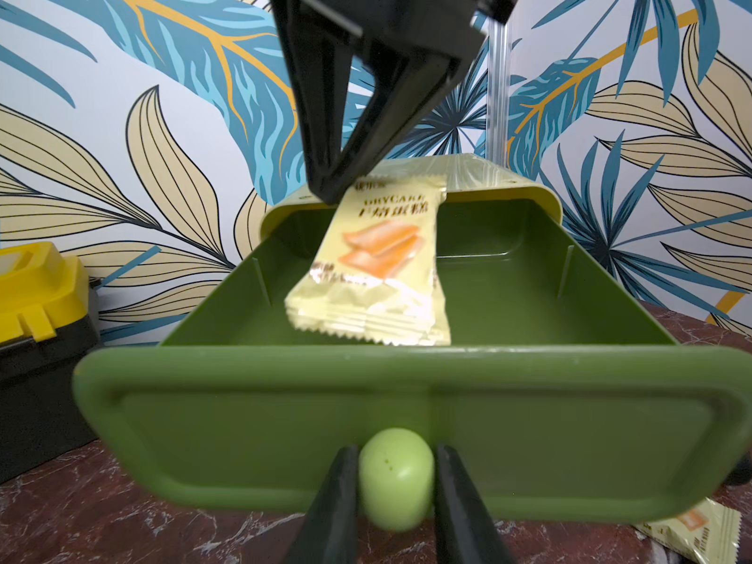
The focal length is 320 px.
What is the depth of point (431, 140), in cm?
66.6
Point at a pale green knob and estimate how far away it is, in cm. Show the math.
Pixel: (397, 457)
Endpoints: (358, 479), (434, 479)
Apparent size = 434 - 358 = 76 px
True size ≈ 1.9 cm
Distance from the camera = focal length · true size / apparent size = 320 · 1.9 / 76 = 8.0 cm
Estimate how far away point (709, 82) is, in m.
0.428
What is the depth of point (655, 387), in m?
0.079
